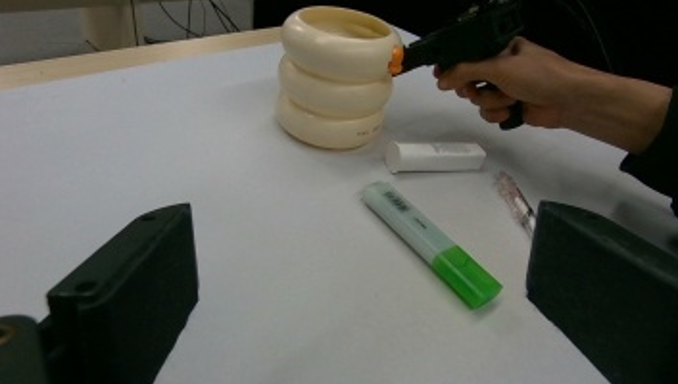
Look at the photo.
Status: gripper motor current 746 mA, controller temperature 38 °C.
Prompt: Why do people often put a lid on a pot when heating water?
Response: A lid keeps the heat in, so the water boils sooner.

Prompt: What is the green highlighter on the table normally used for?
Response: It is normally used to mark important words on a page in a bright colour.

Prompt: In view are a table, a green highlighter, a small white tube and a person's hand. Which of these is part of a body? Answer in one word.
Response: Hand

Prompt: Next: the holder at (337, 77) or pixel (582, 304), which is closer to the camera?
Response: Pixel (582, 304)

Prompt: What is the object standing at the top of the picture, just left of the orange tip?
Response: It is a cream-coloured round pot with a ribbed, ring-like shape.

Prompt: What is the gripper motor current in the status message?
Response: The gripper motor current is 746 mA.

